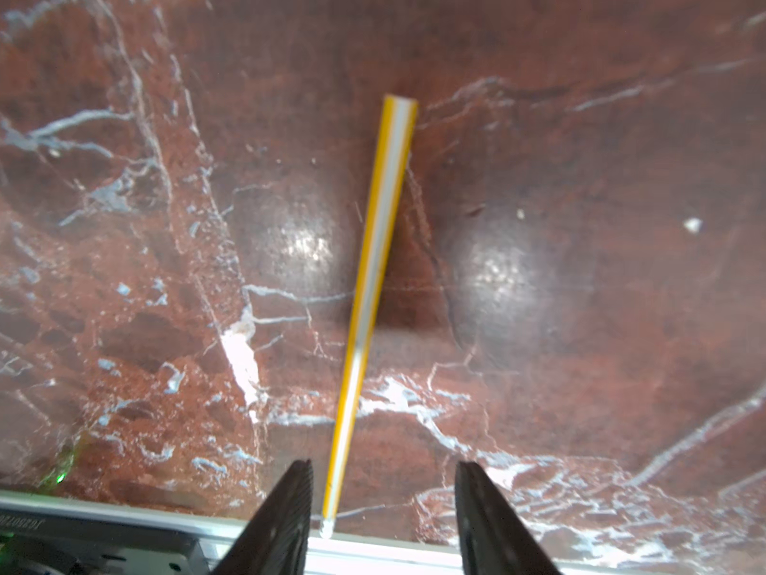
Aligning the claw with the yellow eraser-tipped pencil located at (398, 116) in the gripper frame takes 0.3 centimeters right and 8.8 centimeters up.
